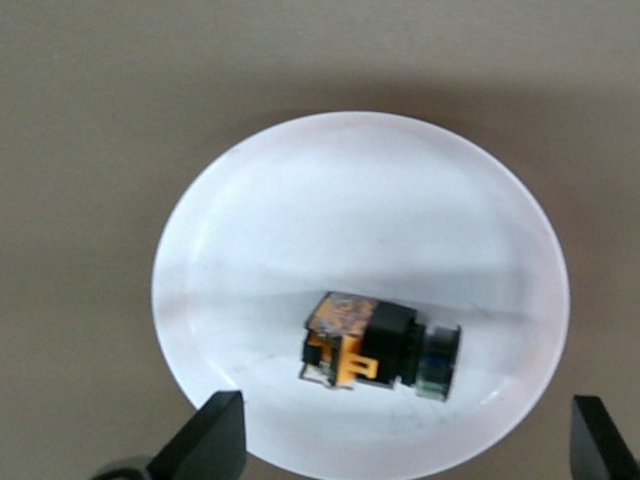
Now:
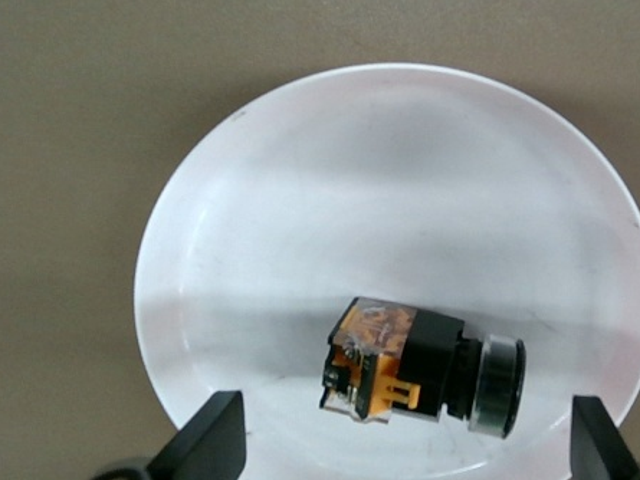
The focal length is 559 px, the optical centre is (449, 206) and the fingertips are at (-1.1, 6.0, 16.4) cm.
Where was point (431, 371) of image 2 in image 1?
[386, 349]
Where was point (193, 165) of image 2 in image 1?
[197, 190]
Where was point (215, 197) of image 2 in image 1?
[215, 213]
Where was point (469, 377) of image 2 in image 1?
[415, 354]
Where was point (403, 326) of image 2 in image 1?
[366, 314]
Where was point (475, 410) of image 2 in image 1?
[420, 379]
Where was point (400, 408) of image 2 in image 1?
[362, 378]
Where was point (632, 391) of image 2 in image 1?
[549, 367]
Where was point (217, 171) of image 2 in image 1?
[217, 193]
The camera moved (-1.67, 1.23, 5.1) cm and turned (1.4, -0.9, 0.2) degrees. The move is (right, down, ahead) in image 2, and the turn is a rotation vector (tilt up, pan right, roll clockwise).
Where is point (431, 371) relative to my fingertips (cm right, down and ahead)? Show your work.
Same point in image 1: (386, 349)
Lens distortion: small
With the camera's turn undone = (386, 349) rotated by (-1.4, 0.9, -0.2) degrees = (395, 364)
Parallax in x = 395 - 431 = -36 px
Pixels from centre = 395 - 449 = -54 px
Depth = (focal length · move right - pixels from centre · move ahead) / parallax = (559 · (-1.67) - (-54) · 5.1) / (-36) = (-933.53 - (-275.4)) / (-36) = -658.13 / (-36) = 18.3 cm
Right of the camera = (x - centre x) · depth / focal length = (431 - 449) · 18.3 / 559 = -0.6 cm
Down from the camera = (y - centre y) · depth / focal length = (371 - 206) · 18.3 / 559 = 5.4 cm
Offset = (right, down, depth) - fingertips = (-0.6, 5.4, 18.3) - (-1.1, 6.0, 16.4) = (0.5, -0.6, 1.9) cm
Between the fingers? no
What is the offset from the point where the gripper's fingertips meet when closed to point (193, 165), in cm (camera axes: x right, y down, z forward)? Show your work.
Same point in image 1: (197, 190)
Lens distortion: small
With the camera's turn undone = (197, 190) rotated by (-1.4, 0.9, -0.2) degrees = (208, 205)
Parallax in y = 205 - 165 = 40 px
Pixels from centre = 205 - 206 = -1 px
Depth = (focal length · move down - pixels from centre · move ahead) / parallax = (559 · 1.23 - (-1) · 5.1) / 40 = (687.57 - (-5.1)) / 40 = 692.67 / 40 = 17.3 cm
Right of the camera = (x - centre x) · depth / focal length = (193 - 449) · 17.3 / 559 = -7.9 cm
Down from the camera = (y - centre y) · depth / focal length = (165 - 206) · 17.3 / 559 = -1.3 cm
Offset = (right, down, depth) - fingertips = (-7.9, -1.3, 17.3) - (-1.1, 6.0, 16.4) = (-6.8, -7.3, 0.9) cm
Between the fingers? no
